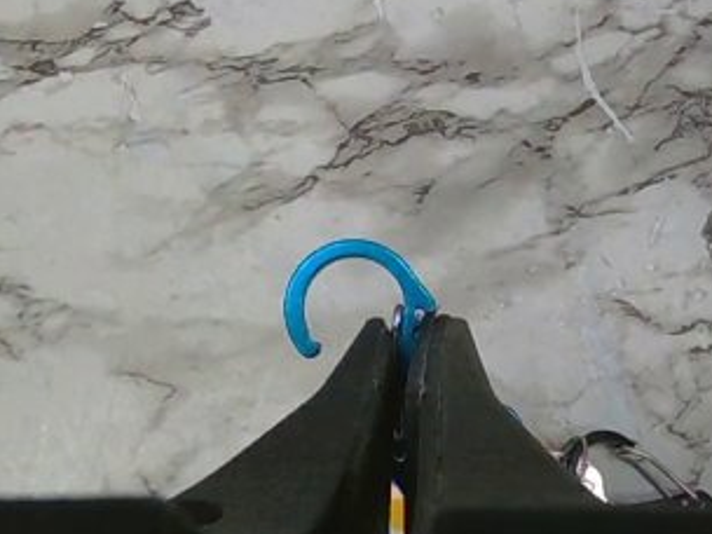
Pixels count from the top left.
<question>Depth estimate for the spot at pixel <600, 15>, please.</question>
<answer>Estimated at 25.6 centimetres.</answer>
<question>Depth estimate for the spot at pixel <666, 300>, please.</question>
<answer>Estimated at 23.8 centimetres.</answer>
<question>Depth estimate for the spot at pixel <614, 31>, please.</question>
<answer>Estimated at 25.5 centimetres.</answer>
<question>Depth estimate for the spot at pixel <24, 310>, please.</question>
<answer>Estimated at 25.1 centimetres.</answer>
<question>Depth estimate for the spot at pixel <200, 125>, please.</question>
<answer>Estimated at 25.8 centimetres.</answer>
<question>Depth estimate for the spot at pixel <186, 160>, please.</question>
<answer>Estimated at 25.6 centimetres.</answer>
